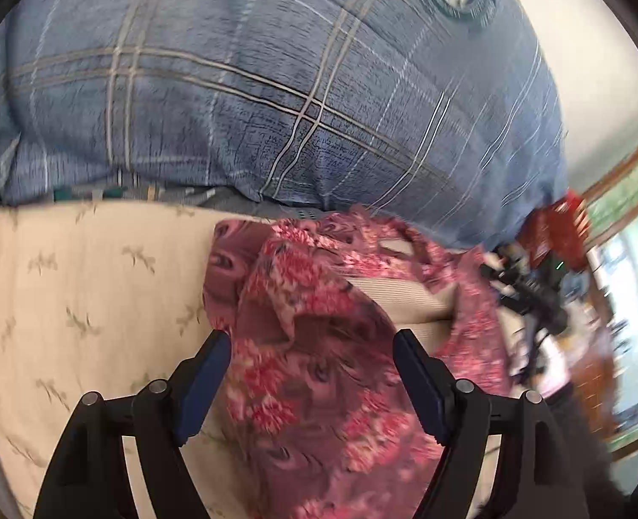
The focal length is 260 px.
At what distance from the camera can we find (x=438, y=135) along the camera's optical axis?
0.281m

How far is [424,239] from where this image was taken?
0.334 m

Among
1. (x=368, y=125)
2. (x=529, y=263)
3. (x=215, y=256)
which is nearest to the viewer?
(x=215, y=256)

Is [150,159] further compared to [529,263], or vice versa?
[529,263]

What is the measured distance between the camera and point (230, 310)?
14.9 cm

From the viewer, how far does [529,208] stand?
0.556 m

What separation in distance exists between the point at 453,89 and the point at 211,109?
27.8cm

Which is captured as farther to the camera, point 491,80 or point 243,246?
point 491,80

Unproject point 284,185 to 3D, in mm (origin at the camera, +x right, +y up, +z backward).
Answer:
(-34, 72, -248)

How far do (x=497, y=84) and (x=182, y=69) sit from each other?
0.395 m

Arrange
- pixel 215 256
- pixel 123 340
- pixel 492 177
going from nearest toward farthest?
pixel 123 340, pixel 215 256, pixel 492 177

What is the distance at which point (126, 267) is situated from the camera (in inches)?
5.23

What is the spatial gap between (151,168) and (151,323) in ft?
0.403

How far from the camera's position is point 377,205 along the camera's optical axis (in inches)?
13.00

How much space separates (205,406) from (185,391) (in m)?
0.014

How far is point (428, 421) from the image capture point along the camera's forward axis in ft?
0.226

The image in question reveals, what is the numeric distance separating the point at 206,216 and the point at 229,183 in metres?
0.051

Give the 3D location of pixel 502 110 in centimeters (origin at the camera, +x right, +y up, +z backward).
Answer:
(29.3, 23.5, -28.5)

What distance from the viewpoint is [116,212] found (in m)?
0.139

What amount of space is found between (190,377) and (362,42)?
0.857 ft

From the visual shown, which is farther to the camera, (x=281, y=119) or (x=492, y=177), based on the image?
(x=492, y=177)

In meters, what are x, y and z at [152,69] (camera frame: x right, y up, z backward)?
(-0.112, 0.131, -0.114)

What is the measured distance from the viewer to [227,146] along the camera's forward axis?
0.189 m
